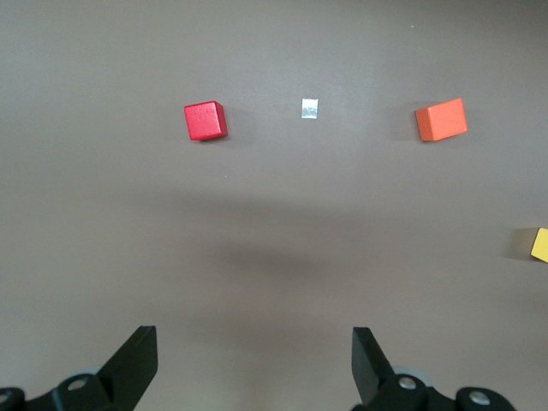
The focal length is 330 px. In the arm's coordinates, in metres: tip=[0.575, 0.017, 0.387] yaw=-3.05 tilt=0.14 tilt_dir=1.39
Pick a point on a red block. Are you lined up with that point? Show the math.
Red block: at (206, 120)
Going straight down, the gripper lands at: (279, 194)
Gap right in the image ≈ -0.103 m
Gap up in the image ≈ 0.120 m
Image right, in the arm's axes = (cos(yaw), sin(yaw)) = (cos(-3.05), sin(-3.05)) = (-0.996, -0.091)
Image up, in the arm's axes = (-sin(yaw), cos(yaw)) = (0.091, -0.996)
Move = gap right × image right + gap up × image up = -0.103 × (-0.996, -0.091) + 0.120 × (0.091, -0.996) = (0.114, -0.110) m
New position = tip + move = (0.575, 0.017) + (0.114, -0.110) = (0.689, -0.093) m
Distance to move = √(0.114² + (-0.110)²) = 0.158 m
Lined up (within 0.02 m)? 0.158 ≥ 0.02, so no
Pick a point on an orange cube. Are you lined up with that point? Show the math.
Orange cube: at (441, 118)
Going straight down, the gripper lands at: (279, 194)
Gap right in the image ≈ 0.239 m
Gap up in the image ≈ 0.116 m
Image right, in the arm's axes = (cos(yaw), sin(yaw)) = (cos(-3.05), sin(-3.05)) = (-0.996, -0.091)
Image up, in the arm's axes = (-sin(yaw), cos(yaw)) = (0.091, -0.996)
Move = gap right × image right + gap up × image up = 0.239 × (-0.996, -0.091) + 0.116 × (0.091, -0.996) = (-0.227, -0.137) m
New position = tip + move = (0.575, 0.017) + (-0.227, -0.137) = (0.348, -0.120) m
Distance to move = √((-0.227)² + (-0.137)²) = 0.265 m
Lined up (within 0.02 m)? 0.265 ≥ 0.02, so no
